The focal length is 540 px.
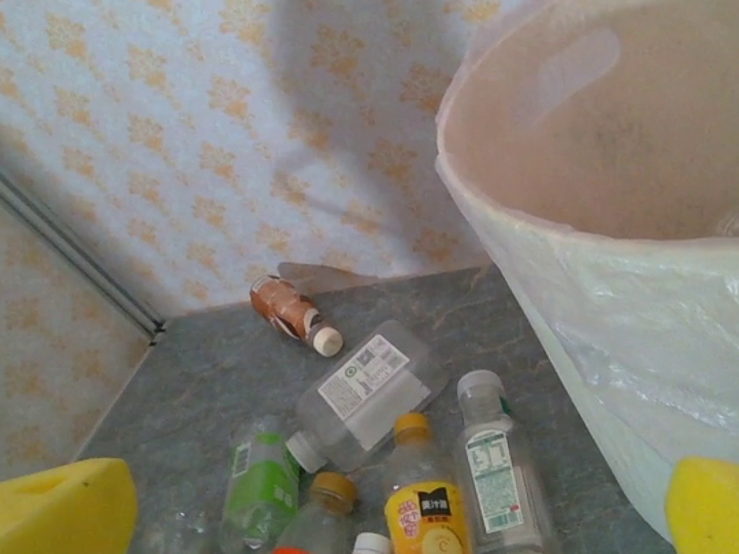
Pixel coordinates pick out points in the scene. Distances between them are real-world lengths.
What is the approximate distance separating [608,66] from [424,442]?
1.027ft

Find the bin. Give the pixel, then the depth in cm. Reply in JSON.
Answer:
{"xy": [639, 300], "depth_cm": 14.3}

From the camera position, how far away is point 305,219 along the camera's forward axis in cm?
68.4

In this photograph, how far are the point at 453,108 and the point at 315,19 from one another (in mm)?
299

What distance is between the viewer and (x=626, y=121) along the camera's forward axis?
0.338m

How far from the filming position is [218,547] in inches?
20.53

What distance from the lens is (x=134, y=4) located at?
54.5cm

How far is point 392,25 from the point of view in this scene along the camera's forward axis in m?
0.477

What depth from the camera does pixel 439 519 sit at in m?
0.375

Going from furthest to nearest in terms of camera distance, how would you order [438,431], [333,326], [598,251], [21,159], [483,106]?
[21,159], [333,326], [438,431], [483,106], [598,251]

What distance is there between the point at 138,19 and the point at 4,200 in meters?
0.406

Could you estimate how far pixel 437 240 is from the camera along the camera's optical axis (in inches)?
25.20

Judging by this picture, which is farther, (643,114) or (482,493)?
(482,493)

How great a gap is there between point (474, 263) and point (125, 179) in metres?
0.480

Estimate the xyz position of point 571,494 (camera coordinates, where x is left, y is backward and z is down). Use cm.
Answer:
(-15.3, -39.5, 16.5)

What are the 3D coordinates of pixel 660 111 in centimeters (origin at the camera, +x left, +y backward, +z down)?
(-18.8, -33.5, -10.7)

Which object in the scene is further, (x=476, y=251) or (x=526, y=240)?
(x=476, y=251)

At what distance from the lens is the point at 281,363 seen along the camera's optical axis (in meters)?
0.684
